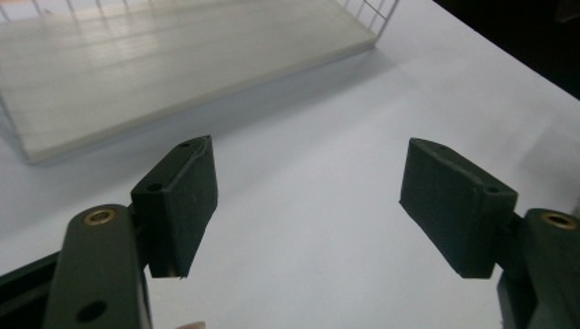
Input: Tell me how far into the scene the spot at pixel (251, 189) sits, measured from the camera. A rough figure will do. Say it as you would aloud.
Output: twenty-four centimetres
Input: camera to the spot at pixel (389, 84) distance pls
A rough figure will do. Say it as you would aloud.
Output: thirty-six centimetres
Input: Could you estimate how far the spot at pixel (378, 185) is from the camera? A rough figure will do. Say it as you would aloud.
Output: twenty-seven centimetres
Input: What's the camera depth reading for the spot at pixel (28, 98)? A rough figure will do. Say it as you would aloud.
Output: twenty-three centimetres
Input: Compare the depth of the spot at pixel (174, 103) and the spot at pixel (270, 269); which is closer to the camera?
Output: the spot at pixel (270, 269)
